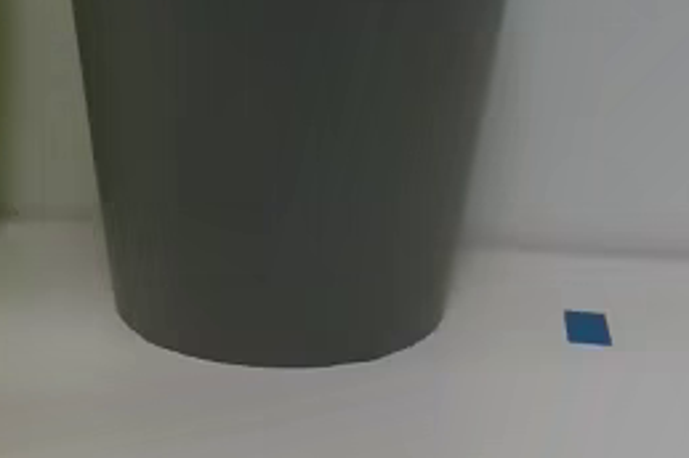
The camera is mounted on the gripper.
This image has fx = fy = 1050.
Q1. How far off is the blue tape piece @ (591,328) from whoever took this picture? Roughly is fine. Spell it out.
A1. Nineteen inches

